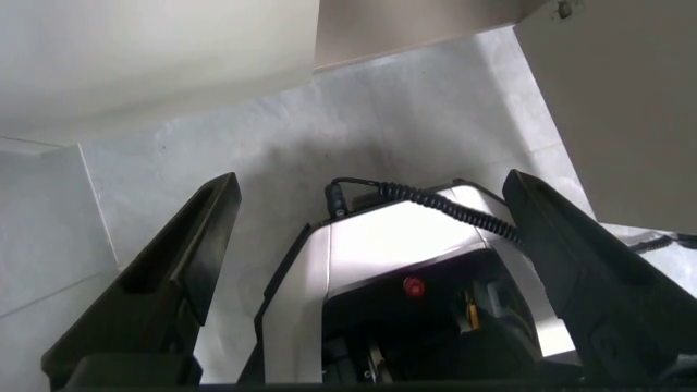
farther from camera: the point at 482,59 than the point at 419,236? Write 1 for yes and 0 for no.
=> 1
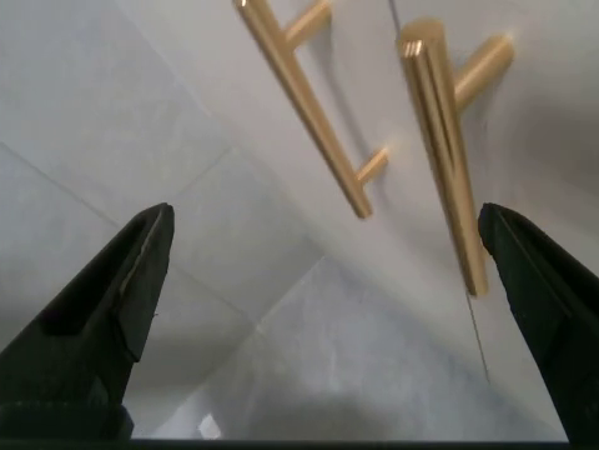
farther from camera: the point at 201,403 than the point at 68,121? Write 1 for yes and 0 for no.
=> 1
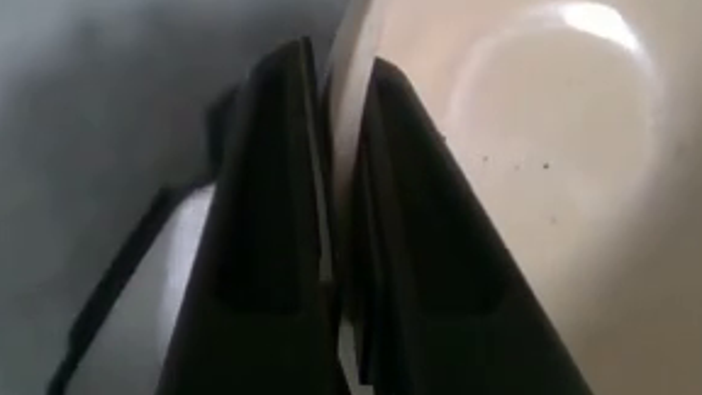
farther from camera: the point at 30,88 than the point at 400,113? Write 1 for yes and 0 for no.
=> 1
